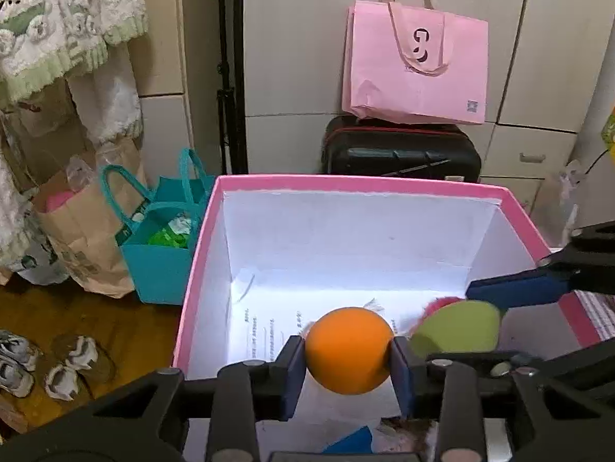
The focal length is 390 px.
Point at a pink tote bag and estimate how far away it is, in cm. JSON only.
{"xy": [416, 66], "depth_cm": 77.6}
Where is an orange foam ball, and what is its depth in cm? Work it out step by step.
Pixel: (346, 346)
Endpoints: (342, 394), (353, 307)
Span in the image = sqrt((353 - 342)**2 + (394 - 307)**2) = 88 px
Actual span ~ 3.6 cm
Distance from the camera = focal length * actual span / span in the image = 390 * 3.6 / 88 = 16.0 cm
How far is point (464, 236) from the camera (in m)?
0.293
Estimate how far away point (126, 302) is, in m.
1.067
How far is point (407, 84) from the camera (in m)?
0.788
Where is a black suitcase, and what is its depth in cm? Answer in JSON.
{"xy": [355, 147], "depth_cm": 81.2}
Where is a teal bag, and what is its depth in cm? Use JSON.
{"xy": [160, 270], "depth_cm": 82.5}
